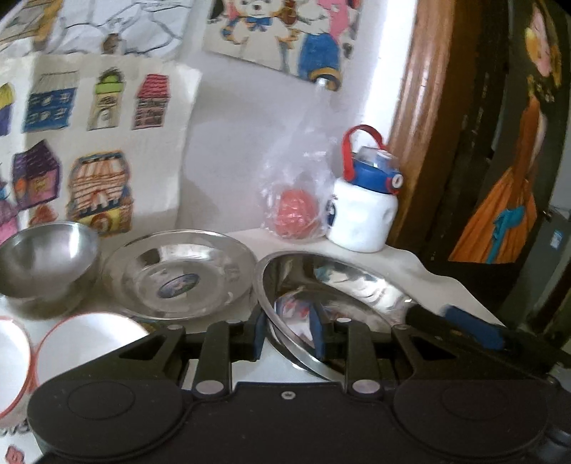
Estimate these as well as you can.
Is pixel (484, 282) nearer the camera than pixel (306, 167) is?
A) Yes
B) No
B) No
Pixel (484, 282) is how far from pixel (321, 423)?
A) 1.905 m
B) 5.538 m
C) 3.248 m
D) 1.117 m
D) 1.117 m
Tell me the depth offset from pixel (321, 423) to pixel (382, 65).
A) 0.060 m
B) 0.359 m
C) 0.198 m
D) 0.109 m
B) 0.359 m
How far away does pixel (303, 217) sit from the point where this was shot?
A) 0.057 m
B) 0.200 m
C) 0.107 m
D) 0.373 m
D) 0.373 m
nearer the camera? pixel (496, 300) or pixel (174, 212)
A) pixel (496, 300)
B) pixel (174, 212)
B) pixel (174, 212)
how far pixel (306, 167) from pixel (174, 212)
A) 0.387 m
B) 0.200 m
B) 0.200 m
